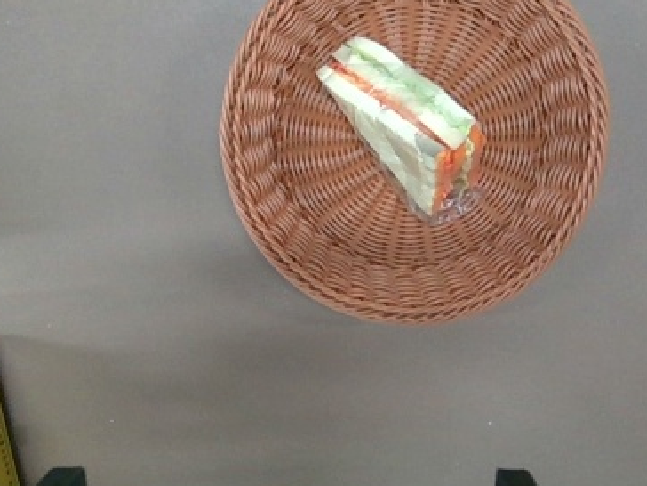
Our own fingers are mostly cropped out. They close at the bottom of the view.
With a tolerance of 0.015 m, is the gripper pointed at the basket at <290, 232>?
no
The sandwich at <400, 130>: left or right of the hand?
Right, I think.
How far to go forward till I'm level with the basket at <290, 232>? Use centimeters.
Around 40.6 cm to go.
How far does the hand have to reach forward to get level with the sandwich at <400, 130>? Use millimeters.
317 mm.
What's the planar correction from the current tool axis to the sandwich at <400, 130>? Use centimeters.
Move 4.9 cm right and 8.6 cm up.
